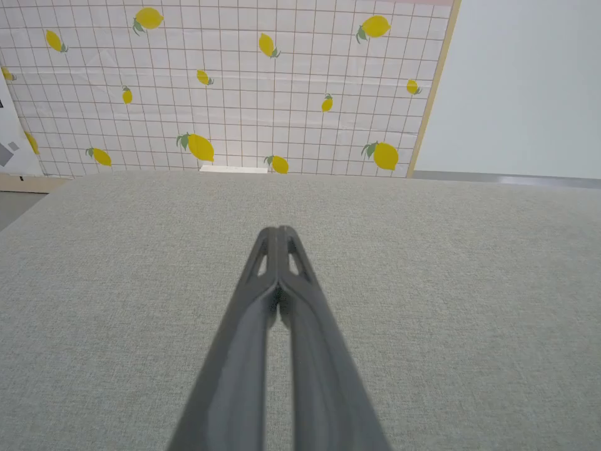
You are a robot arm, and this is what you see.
The surface at (380, 329) sits 255 mm from the camera.
The surface at (58, 417) is at a depth of 178 mm.
Of the surface at (19, 218) and the surface at (514, 57), the more remote from the camera is the surface at (514, 57).
The direct distance between the surface at (514, 57) and the surface at (164, 20) works out to 1081 mm.
